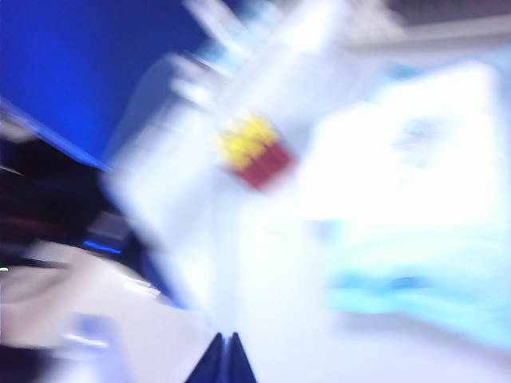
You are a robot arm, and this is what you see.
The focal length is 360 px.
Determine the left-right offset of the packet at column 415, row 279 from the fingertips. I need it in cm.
right: 10.1 centimetres
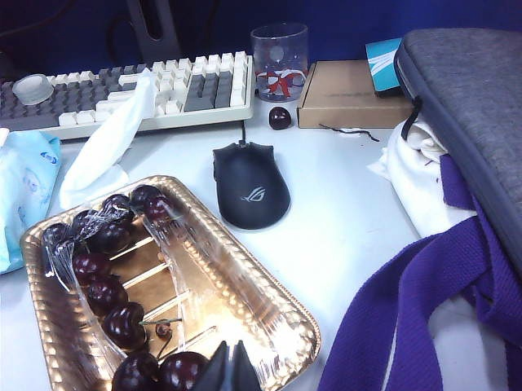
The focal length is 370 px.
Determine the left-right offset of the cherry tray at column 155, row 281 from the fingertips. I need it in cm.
left: 7.7 centimetres
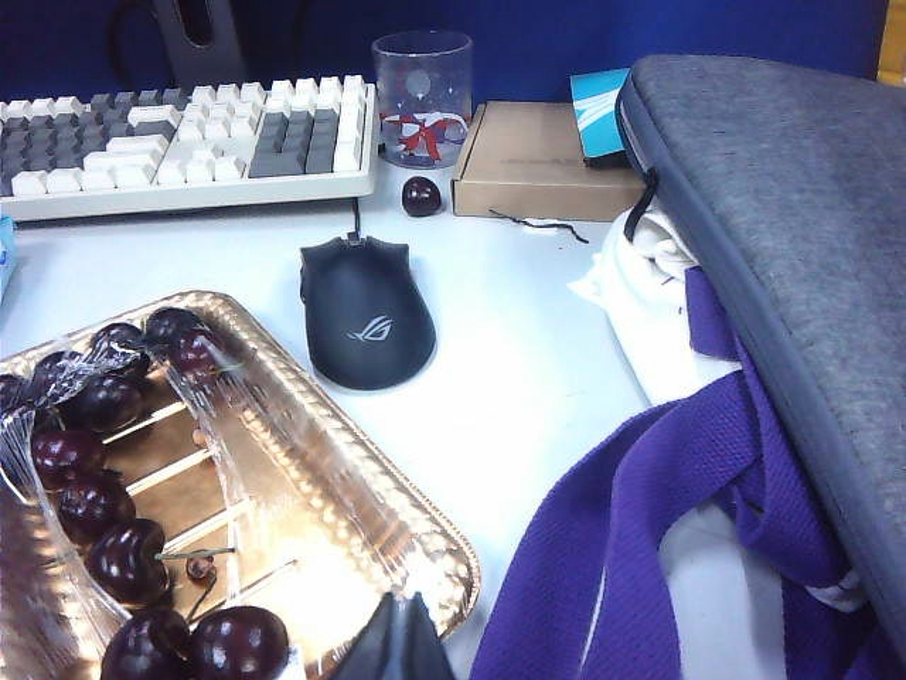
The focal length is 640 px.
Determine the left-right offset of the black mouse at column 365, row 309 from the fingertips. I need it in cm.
left: 4.2 centimetres
